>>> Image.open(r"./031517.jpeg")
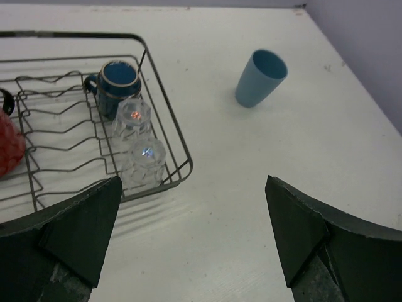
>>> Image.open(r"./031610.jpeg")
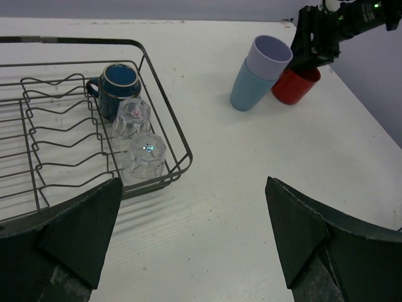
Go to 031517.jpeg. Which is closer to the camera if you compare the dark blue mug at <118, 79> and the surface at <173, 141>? Of the dark blue mug at <118, 79> and the surface at <173, 141>, the camera is closer to the dark blue mug at <118, 79>.
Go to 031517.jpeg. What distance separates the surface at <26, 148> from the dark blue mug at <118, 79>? The Euclidean distance from the surface at <26, 148> to the dark blue mug at <118, 79> measures 17cm.
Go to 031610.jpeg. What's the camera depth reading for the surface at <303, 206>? The camera is separated from the surface at <303, 206> by 9cm.
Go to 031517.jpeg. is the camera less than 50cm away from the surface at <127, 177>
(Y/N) Y
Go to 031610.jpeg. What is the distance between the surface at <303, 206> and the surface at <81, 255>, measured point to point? A string stretched from the surface at <303, 206> to the surface at <81, 255> would measure 9cm.
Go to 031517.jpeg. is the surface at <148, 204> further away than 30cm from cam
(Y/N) Y
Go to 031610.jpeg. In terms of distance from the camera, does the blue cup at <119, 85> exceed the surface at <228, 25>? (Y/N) N
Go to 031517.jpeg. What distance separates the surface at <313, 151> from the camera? The surface at <313, 151> is at a depth of 54cm.
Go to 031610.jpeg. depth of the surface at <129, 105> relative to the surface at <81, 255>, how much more Subtracting the depth of the surface at <81, 255> from that of the surface at <129, 105> gives 25cm.
